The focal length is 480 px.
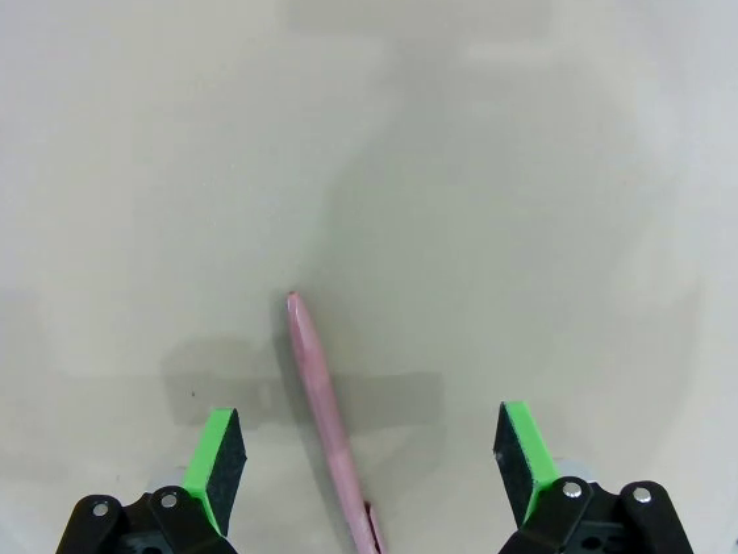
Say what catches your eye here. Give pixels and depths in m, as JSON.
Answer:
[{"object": "pen", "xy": [325, 429], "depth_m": 0.158}]

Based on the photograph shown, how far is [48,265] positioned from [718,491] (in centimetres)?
36.1

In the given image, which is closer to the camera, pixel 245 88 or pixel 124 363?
pixel 245 88

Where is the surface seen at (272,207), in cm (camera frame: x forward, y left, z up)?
(13.5, 2.8, 2.0)

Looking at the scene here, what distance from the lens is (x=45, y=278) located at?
134 millimetres

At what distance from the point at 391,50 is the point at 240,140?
0.049 m

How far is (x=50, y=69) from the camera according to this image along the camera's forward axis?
11.2 centimetres

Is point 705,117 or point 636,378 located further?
point 636,378

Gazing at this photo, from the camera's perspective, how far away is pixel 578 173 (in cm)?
14.1

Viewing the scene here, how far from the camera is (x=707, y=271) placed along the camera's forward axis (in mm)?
160

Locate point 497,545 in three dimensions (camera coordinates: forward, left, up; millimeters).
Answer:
(200, -62, -129)

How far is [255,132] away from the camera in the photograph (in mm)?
127

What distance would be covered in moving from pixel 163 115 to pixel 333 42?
0.170ft

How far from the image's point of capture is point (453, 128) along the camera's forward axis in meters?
0.133

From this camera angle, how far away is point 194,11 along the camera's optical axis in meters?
0.113

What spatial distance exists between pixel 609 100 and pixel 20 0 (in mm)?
191

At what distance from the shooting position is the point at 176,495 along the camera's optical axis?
0.322 ft

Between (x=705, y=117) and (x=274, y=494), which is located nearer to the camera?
(x=705, y=117)
